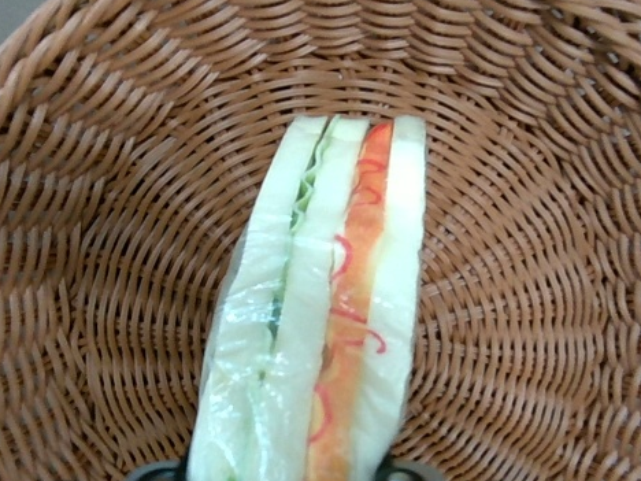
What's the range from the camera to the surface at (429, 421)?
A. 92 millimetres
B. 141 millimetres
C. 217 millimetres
C. 217 millimetres
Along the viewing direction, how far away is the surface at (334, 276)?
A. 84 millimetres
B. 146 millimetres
B. 146 millimetres
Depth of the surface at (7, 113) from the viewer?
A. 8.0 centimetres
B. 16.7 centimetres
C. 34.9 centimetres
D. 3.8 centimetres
B. 16.7 centimetres
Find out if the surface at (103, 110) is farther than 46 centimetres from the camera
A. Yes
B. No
B. No
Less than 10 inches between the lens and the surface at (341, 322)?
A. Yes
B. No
A. Yes
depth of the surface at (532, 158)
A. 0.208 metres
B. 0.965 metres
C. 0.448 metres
A. 0.208 metres
